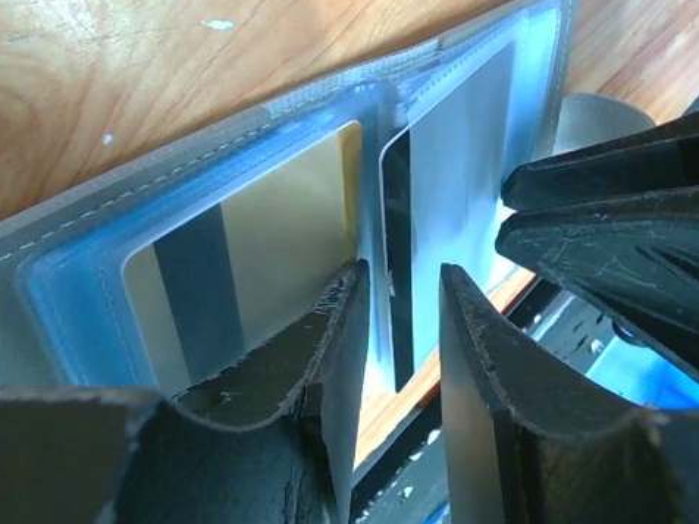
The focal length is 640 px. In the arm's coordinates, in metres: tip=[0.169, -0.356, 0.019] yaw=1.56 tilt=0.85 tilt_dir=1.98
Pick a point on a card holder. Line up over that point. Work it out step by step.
Card holder: pixel (128, 284)
Where the gripper would land: (383, 266)
Gap right in the picture ≈ -0.057 m
Gap up in the picture ≈ 0.031 m (measured parallel to the ground, though from here the point appears below the landing spot)
Picture right, in the arm's axes = (cos(yaw), sin(yaw)) = (cos(1.56), sin(1.56)) = (0.011, 1.000)
Picture up, in the arm's axes = (-sin(yaw), cos(yaw)) = (-1.000, 0.011)
Move = gap right · picture right + gap up · picture up = -0.057 · (0.011, 1.000) + 0.031 · (-1.000, 0.011) = (-0.032, -0.057) m
Goal = tip + move = (0.169, -0.356) + (-0.032, -0.057) = (0.137, -0.413) m
Length of the move = √((-0.032)² + (-0.057)²) = 0.065 m
Lined up before the move (within 0.02 m)? 0.065 ≥ 0.02, so no
